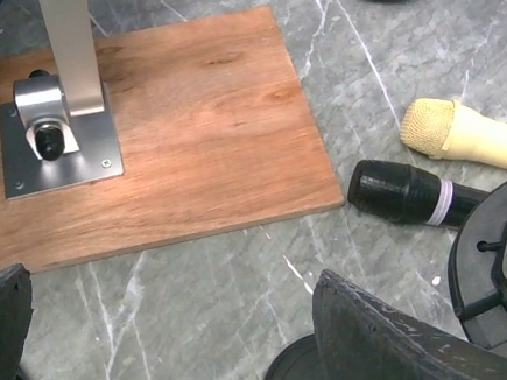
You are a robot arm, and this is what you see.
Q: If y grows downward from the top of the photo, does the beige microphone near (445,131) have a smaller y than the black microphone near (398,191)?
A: Yes
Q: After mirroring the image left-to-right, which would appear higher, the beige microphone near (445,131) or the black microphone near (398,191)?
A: The beige microphone
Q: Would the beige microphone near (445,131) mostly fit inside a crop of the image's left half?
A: No
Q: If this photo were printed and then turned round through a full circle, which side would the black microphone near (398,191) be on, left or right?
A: Right
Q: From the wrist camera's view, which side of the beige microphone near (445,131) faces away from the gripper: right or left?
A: Right
